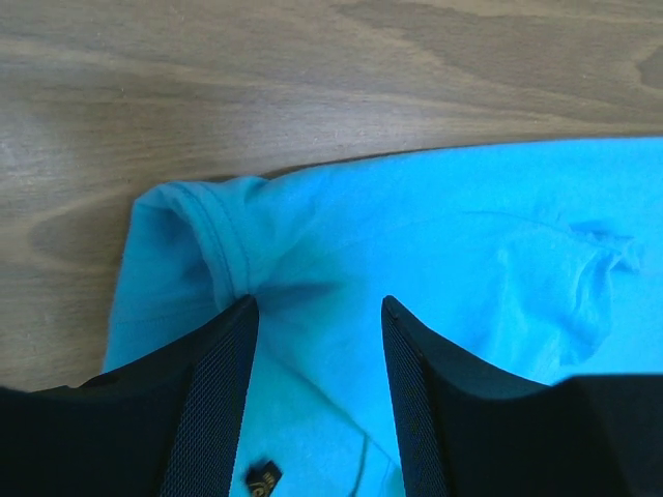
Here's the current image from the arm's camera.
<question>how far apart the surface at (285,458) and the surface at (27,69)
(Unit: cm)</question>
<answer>about 16.9cm</answer>
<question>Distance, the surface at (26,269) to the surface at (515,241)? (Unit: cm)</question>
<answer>about 20.4cm</answer>
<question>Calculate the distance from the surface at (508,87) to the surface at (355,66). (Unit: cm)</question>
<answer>about 8.2cm</answer>
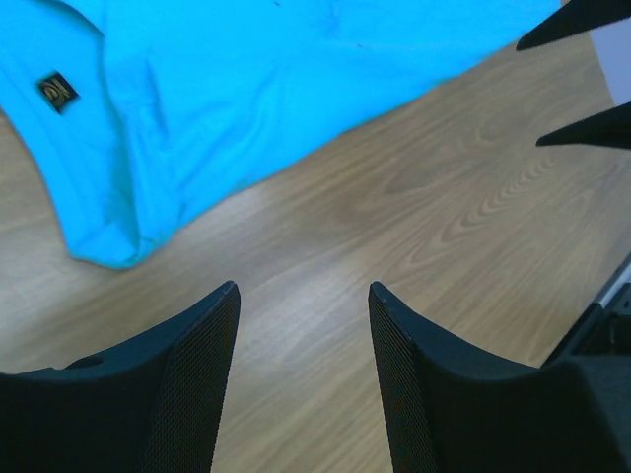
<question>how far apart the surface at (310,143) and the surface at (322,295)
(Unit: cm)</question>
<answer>about 11.5cm</answer>
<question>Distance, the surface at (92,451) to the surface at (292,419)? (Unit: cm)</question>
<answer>about 22.9cm</answer>
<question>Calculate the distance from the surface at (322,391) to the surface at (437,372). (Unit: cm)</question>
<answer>about 23.5cm</answer>
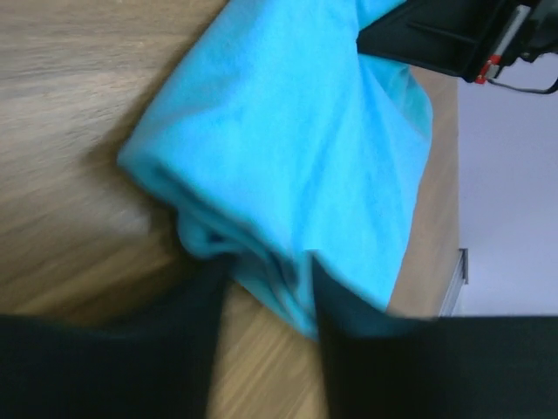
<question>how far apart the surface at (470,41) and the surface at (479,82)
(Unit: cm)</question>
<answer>about 2.9cm</answer>
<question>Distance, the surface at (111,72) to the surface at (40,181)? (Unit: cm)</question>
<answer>about 4.0cm</answer>
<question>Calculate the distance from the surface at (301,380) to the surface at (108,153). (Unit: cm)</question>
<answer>about 18.5cm</answer>
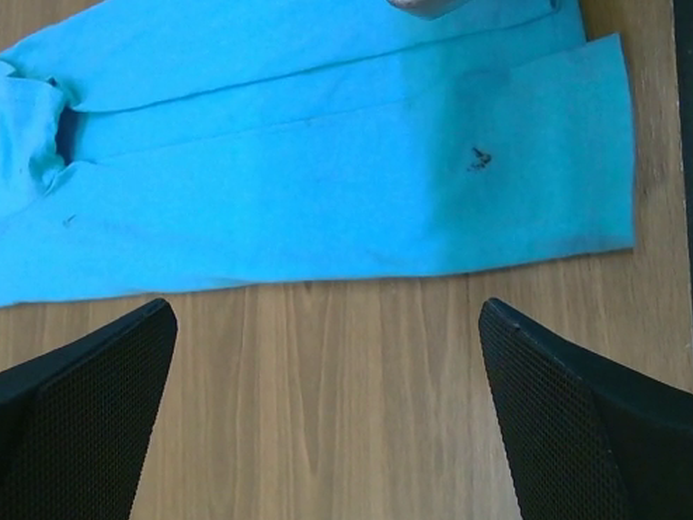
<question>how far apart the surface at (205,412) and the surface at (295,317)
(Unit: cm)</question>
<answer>about 9.0cm</answer>
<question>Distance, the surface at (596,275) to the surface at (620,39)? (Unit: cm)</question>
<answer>about 10.1cm</answer>
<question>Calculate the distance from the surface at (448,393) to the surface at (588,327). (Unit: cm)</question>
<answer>about 7.2cm</answer>
